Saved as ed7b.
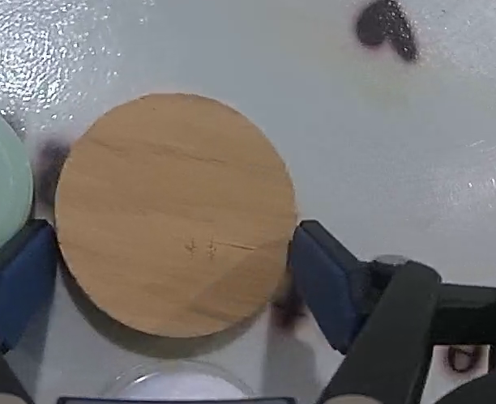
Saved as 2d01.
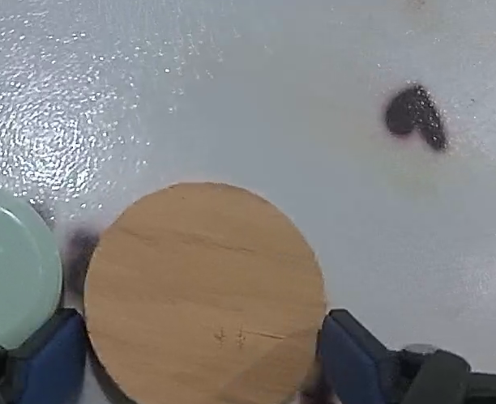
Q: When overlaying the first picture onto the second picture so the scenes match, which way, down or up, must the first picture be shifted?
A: down
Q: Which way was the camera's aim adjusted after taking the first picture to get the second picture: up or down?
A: up
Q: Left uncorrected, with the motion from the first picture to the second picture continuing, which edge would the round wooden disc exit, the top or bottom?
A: bottom
